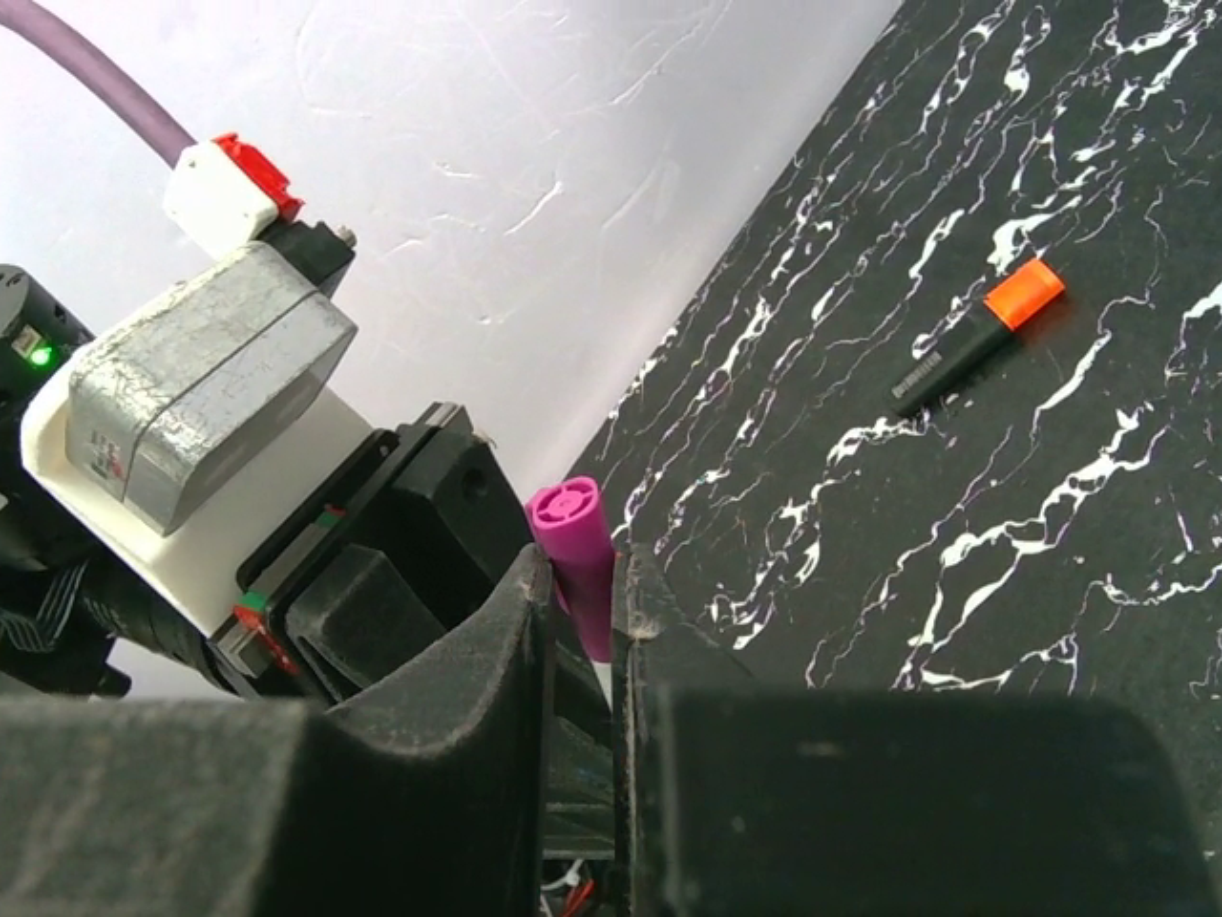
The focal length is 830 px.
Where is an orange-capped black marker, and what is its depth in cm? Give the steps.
Location: (1030, 287)
Opposite edges: (897, 406), (1052, 270)
Span in the image = sqrt((1052 - 897)**2 + (406 - 270)**2) = 206 px
Physical span ~ 10.4 cm
Depth = focal length * physical span / span in the image = 830 * 10.4 / 206 = 41.9 cm
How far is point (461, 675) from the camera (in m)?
0.086
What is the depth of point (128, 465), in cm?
13.2
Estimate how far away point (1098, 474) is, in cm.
37.2
